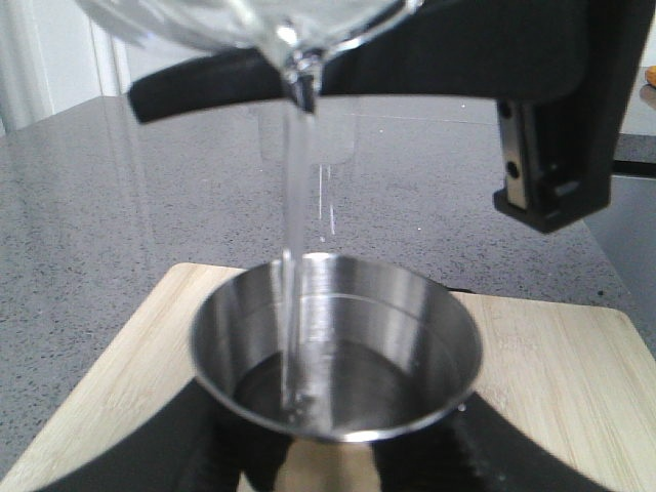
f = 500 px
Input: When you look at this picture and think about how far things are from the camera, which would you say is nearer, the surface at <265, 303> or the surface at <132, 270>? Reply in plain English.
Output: The surface at <265, 303> is nearer the lens.
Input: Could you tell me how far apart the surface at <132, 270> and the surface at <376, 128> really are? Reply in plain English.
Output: They're about 0.418 meters apart.
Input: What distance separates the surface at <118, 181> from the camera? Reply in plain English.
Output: That's 0.479 meters.
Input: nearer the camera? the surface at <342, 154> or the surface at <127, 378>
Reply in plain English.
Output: Pretty sure it's the surface at <127, 378>.
